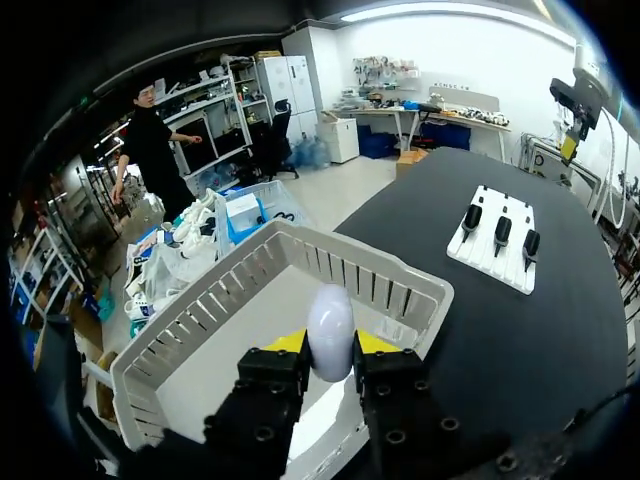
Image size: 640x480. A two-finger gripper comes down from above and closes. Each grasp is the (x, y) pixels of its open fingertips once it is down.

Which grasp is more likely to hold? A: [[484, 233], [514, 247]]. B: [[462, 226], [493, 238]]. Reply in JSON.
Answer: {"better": "A", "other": "finger_hits_object"}

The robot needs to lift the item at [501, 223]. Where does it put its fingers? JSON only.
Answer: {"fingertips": [[487, 234], [511, 246]]}

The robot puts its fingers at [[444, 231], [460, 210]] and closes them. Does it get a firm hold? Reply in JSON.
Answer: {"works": false, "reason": "misses"}

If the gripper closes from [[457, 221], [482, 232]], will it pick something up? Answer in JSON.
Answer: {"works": true}

